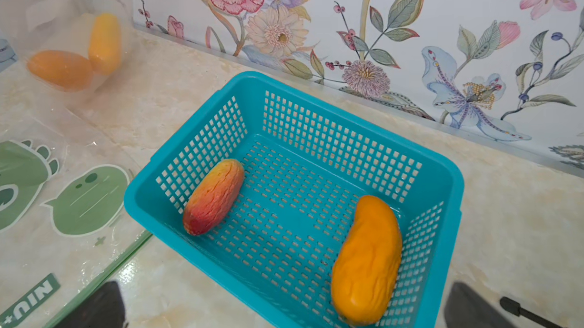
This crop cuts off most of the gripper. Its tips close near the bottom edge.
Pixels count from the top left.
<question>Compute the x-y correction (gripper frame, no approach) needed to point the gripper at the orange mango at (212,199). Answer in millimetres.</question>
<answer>left 107, down 191</answer>
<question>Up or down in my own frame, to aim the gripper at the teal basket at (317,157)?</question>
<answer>down</answer>
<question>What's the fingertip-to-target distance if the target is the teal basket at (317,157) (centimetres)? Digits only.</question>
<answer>42.6</answer>
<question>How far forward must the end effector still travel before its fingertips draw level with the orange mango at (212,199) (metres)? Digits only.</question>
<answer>0.281</answer>
